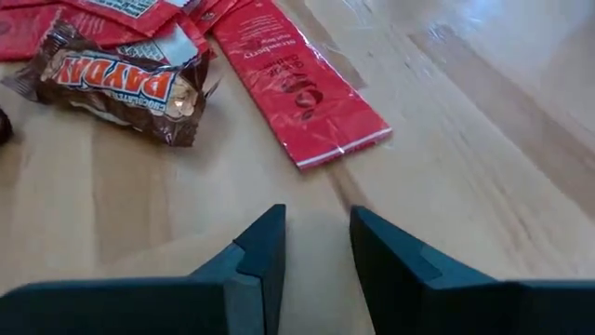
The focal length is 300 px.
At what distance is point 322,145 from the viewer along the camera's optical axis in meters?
0.129

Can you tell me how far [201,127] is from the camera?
0.450 feet

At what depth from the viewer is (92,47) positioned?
0.134 m

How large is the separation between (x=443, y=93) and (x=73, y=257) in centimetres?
17.5

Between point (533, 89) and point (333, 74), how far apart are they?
0.349 ft

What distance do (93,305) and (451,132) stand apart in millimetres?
145

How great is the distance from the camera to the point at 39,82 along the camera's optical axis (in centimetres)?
13.3

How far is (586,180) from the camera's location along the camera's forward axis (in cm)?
12.6

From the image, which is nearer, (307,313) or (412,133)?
(307,313)

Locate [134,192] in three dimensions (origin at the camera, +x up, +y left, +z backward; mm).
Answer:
(-10, 63, -118)

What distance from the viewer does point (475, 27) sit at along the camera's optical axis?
0.189 m

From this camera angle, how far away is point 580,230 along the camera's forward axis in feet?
0.372

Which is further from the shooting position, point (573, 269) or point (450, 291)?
point (573, 269)

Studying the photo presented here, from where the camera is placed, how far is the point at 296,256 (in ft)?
0.346

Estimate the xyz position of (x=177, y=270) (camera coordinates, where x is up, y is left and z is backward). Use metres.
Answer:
(-0.035, 0.040, -0.102)

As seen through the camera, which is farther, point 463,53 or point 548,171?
point 463,53

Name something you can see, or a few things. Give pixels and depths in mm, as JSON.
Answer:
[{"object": "long red packet", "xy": [297, 93], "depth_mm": 147}, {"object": "brown bar", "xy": [122, 84], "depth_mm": 120}]

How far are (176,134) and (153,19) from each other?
0.077 meters
